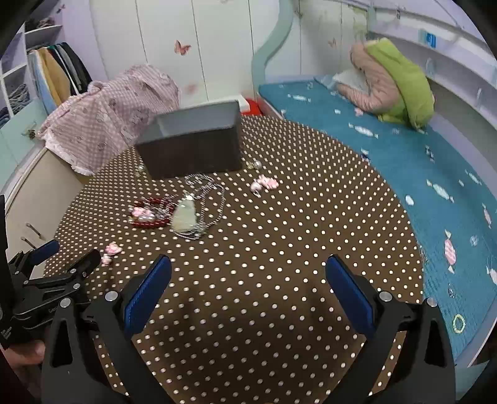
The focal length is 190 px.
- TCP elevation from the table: 4cm
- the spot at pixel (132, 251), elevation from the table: 0cm
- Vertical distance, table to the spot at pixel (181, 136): 6cm
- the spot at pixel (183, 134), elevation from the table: 7cm
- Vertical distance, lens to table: 17cm
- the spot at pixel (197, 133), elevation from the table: 7cm
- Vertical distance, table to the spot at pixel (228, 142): 5cm
